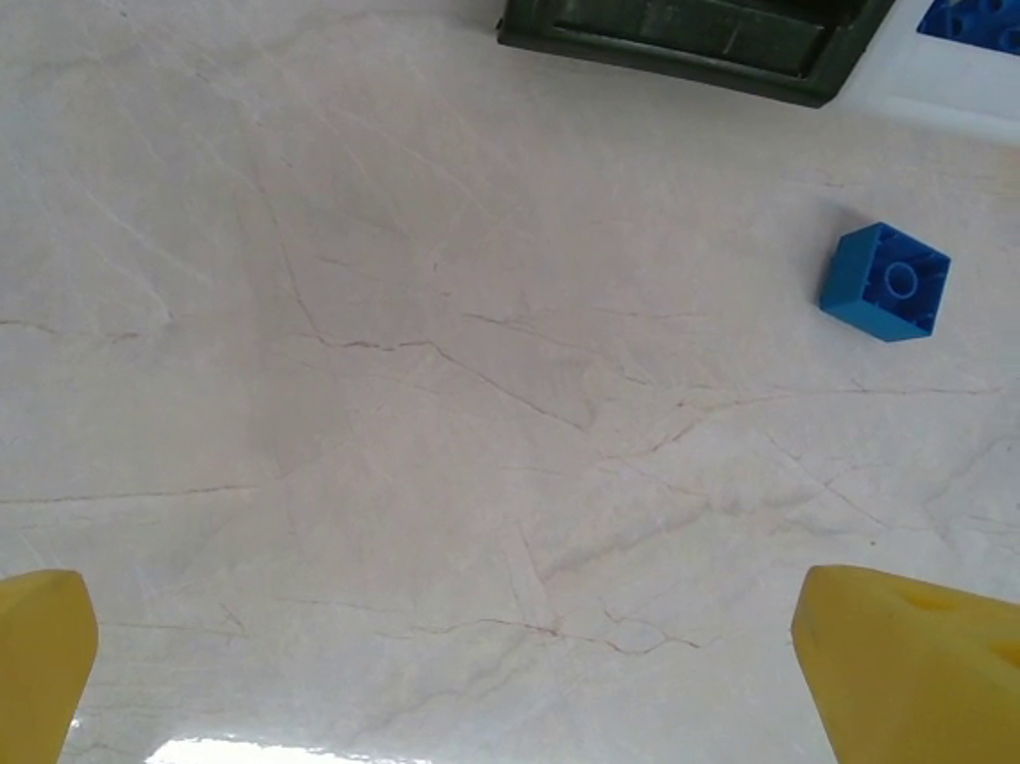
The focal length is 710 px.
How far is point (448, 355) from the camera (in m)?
0.234
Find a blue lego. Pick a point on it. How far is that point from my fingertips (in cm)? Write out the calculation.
Where the fingertips would meet: at (443, 606), depth ≈ 9.3 cm
Blue lego: at (883, 288), depth ≈ 24.4 cm
Ahead = object depth - fingertip depth = 24.4 - 9.3 = 15.1 cm
Right of the fingertips ≈ 15.5 cm
Down from the fingertips ≈ -5.3 cm
Total distance = sqrt(ahead^2 + right^2 + down^2) = sqrt(15.1^2 + 15.5^2 + (-5.3)^2) = 22.3 cm
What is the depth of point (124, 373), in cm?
21.4
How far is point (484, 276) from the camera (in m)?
0.240
